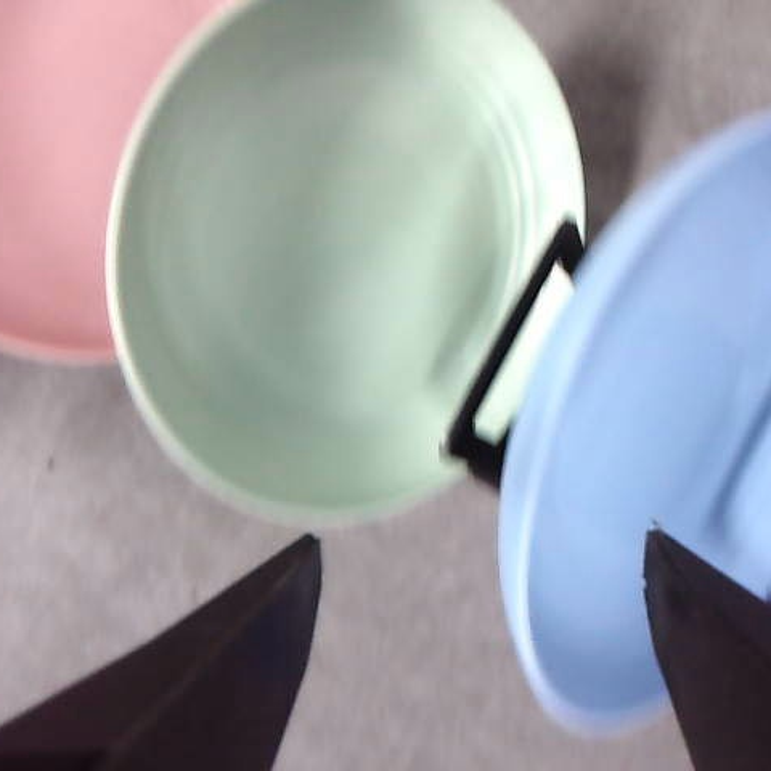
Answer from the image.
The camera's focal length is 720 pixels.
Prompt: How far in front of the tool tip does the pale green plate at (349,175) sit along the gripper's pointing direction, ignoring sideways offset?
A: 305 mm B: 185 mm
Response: B

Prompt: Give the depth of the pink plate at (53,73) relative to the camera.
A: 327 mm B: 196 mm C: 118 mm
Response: A

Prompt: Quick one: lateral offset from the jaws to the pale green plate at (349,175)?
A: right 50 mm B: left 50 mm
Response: B

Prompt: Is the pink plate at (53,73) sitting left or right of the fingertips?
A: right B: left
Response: B

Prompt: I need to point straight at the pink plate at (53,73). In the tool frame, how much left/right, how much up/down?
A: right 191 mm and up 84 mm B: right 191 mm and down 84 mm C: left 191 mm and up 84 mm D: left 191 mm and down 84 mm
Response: C

